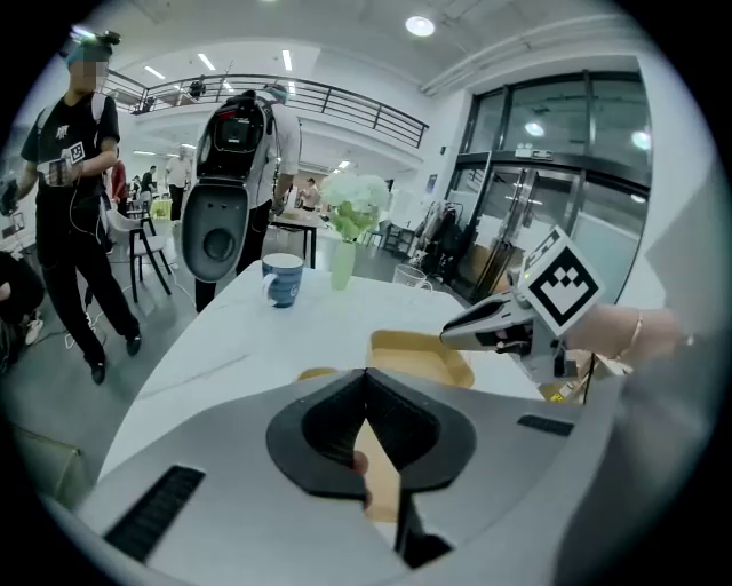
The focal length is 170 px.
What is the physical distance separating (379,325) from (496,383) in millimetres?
276

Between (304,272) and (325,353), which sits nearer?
(325,353)

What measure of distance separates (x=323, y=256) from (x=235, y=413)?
2.915 meters

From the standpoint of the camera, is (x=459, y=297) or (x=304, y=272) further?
(x=459, y=297)

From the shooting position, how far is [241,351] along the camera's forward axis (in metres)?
0.211

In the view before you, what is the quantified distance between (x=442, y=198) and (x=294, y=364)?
4.083m

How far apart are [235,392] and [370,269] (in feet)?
8.962

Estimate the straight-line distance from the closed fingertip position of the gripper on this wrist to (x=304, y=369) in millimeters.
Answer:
157

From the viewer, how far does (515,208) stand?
6.580ft

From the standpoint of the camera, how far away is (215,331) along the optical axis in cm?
22.3

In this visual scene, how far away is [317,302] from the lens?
0.375m

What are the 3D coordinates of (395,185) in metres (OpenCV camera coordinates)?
(0.966, -2.960, 4.601)

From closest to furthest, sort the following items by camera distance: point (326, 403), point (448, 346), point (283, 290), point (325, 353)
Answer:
1. point (326, 403)
2. point (448, 346)
3. point (325, 353)
4. point (283, 290)

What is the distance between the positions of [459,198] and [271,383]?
395.9 centimetres

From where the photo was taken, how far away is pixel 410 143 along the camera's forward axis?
3476 mm

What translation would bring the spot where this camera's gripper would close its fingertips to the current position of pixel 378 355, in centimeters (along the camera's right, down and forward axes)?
(1.8, 6.1, 16.6)

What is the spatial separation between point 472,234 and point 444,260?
0.724 meters

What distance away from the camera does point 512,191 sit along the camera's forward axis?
2.018 metres

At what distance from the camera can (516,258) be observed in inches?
80.09

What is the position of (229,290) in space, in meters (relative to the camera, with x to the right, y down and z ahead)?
(-0.287, 0.008, 0.320)

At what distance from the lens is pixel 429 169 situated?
11.087ft

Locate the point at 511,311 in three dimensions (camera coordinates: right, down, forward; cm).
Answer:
(16.7, 2.8, 15.6)

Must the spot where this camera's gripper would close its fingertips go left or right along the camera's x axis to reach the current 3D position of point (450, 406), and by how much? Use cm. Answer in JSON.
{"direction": "right", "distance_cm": 2.7}

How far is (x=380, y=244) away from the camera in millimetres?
4448

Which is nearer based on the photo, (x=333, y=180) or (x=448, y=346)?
(x=448, y=346)

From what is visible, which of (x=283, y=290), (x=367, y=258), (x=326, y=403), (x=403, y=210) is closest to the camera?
(x=326, y=403)

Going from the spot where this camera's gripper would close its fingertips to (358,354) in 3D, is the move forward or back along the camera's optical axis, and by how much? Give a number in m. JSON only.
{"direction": "forward", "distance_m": 0.166}
